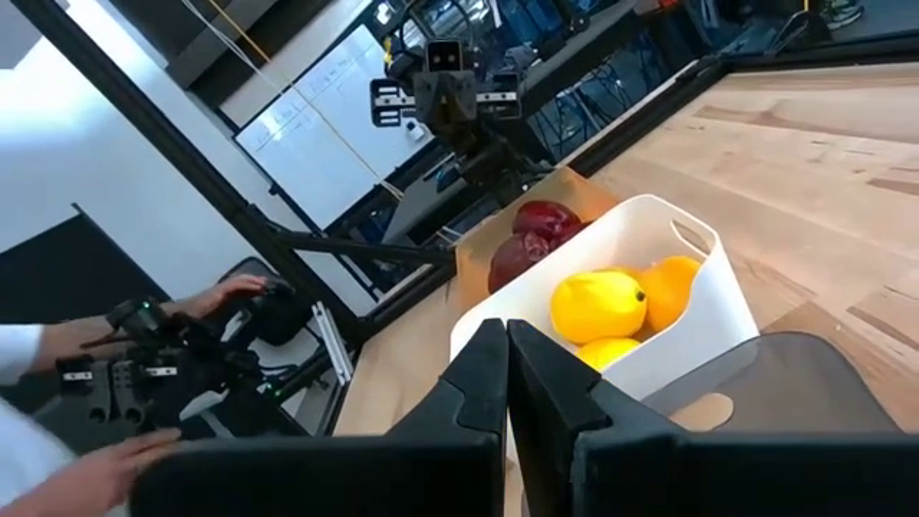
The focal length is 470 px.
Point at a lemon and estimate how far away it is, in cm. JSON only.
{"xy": [598, 306], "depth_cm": 29.9}
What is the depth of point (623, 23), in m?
0.969
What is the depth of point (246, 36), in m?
3.401
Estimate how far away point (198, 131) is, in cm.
341.1
